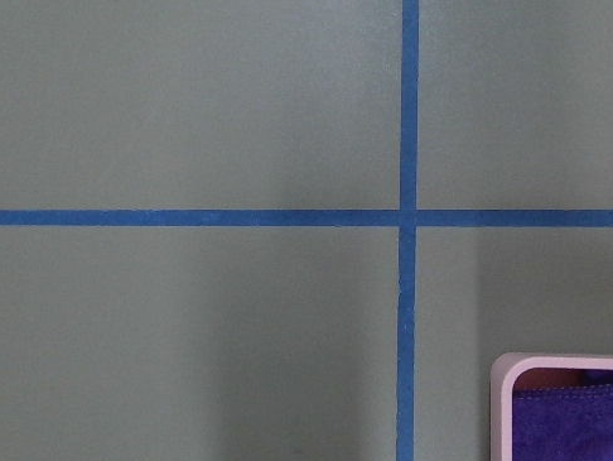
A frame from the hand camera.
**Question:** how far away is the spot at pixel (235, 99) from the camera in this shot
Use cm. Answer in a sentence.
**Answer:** Seen from the camera, the spot at pixel (235, 99) lies at a depth of 37.1 centimeters.

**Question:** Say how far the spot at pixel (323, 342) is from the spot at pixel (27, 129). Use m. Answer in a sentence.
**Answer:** As the crow flies, the spot at pixel (323, 342) to the spot at pixel (27, 129) is 0.238 meters.

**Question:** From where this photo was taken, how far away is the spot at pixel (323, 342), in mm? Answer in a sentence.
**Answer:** Relative to the camera, the spot at pixel (323, 342) sits at a depth of 347 millimeters.

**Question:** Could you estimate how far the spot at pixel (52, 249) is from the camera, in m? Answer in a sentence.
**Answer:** The spot at pixel (52, 249) lies at roughly 0.384 meters from the camera.

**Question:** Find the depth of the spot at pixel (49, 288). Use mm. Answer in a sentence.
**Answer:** Along the camera's viewing axis, the spot at pixel (49, 288) is 382 millimeters out.

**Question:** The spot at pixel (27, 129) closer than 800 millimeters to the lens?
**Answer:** Yes.

